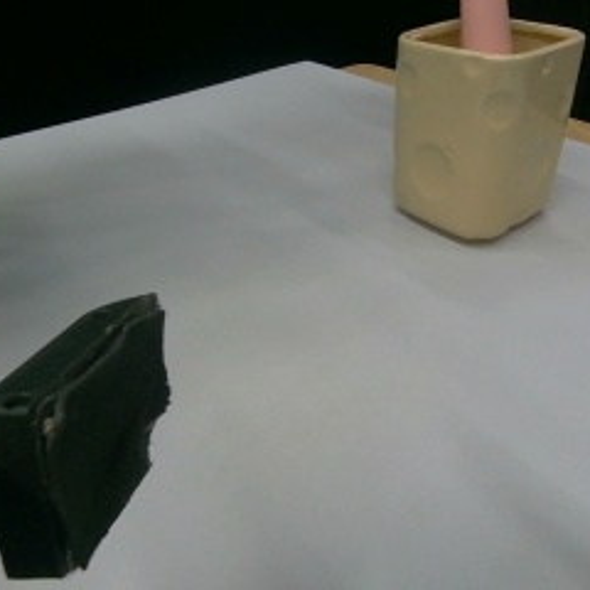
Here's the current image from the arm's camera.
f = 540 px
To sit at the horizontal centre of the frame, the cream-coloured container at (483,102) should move left.
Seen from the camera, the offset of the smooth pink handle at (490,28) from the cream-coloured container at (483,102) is 1.2 centimeters to the right, 5.1 centimeters up and 2.7 centimeters forward.
